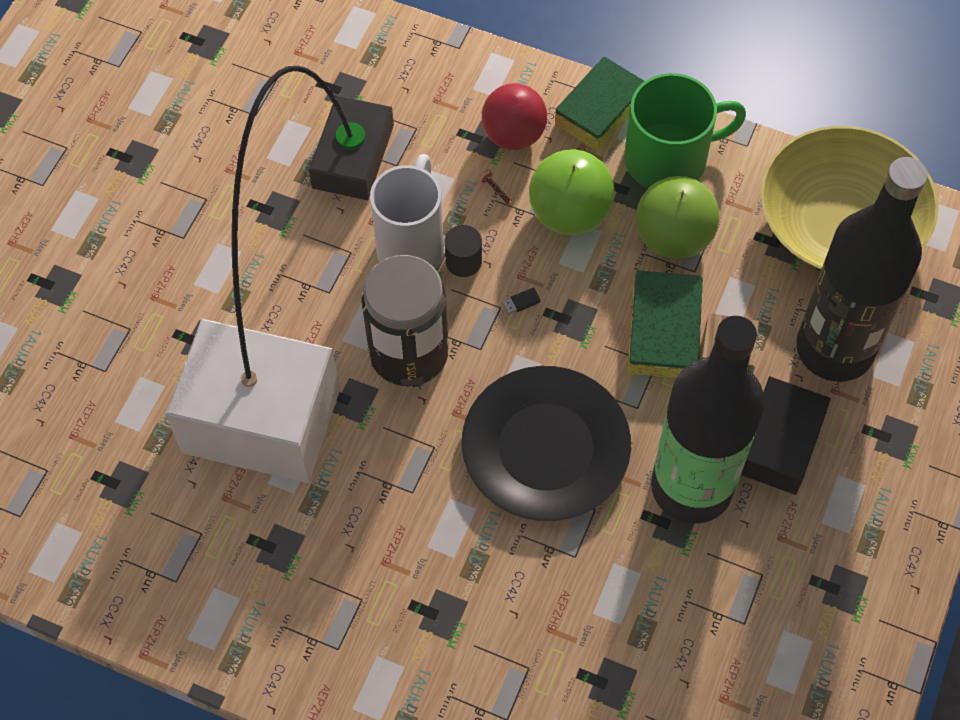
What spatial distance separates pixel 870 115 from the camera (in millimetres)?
2535

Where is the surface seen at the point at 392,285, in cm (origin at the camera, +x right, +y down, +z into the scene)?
(-7.8, -6.6, 144.4)

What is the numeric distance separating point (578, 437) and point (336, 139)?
39.0 cm

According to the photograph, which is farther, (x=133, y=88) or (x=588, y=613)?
(x=133, y=88)

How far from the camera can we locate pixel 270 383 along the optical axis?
144.5 centimetres

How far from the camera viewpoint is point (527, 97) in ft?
5.293

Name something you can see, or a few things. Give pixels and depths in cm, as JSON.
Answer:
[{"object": "ball", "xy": [514, 116], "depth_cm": 160.7}, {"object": "mug", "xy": [674, 120], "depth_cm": 166.4}]

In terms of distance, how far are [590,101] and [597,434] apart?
362mm

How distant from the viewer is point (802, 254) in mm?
1581

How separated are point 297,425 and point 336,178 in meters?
0.301

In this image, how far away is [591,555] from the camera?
1.465m

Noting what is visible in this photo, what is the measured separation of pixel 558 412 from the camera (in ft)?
5.002

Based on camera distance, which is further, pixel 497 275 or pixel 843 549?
pixel 497 275

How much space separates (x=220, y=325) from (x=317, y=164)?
22.7 cm

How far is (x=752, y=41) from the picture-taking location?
2.600 metres

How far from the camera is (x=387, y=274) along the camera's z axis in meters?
1.450

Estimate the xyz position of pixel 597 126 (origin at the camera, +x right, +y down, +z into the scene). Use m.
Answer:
(0.119, -0.236, 1.641)

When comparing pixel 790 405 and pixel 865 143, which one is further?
pixel 865 143
